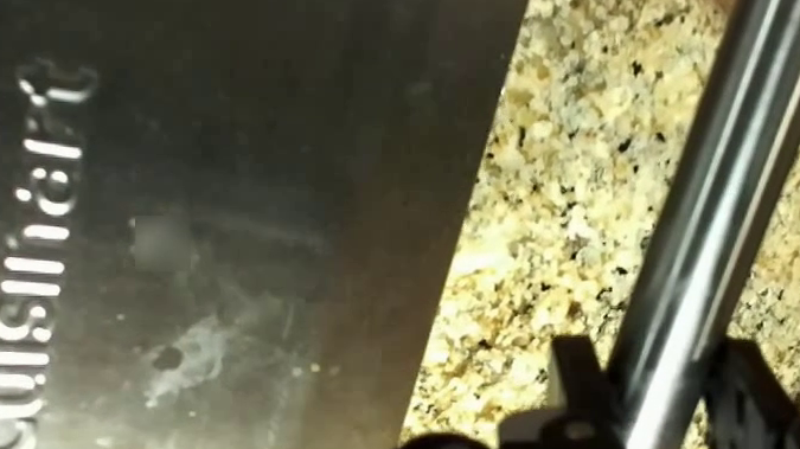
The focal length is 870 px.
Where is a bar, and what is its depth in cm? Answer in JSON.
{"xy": [755, 136], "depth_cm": 14.6}
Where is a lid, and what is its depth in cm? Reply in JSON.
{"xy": [129, 193], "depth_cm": 18.8}
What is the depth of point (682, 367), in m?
0.157
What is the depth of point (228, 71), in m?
0.189
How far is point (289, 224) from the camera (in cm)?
21.2
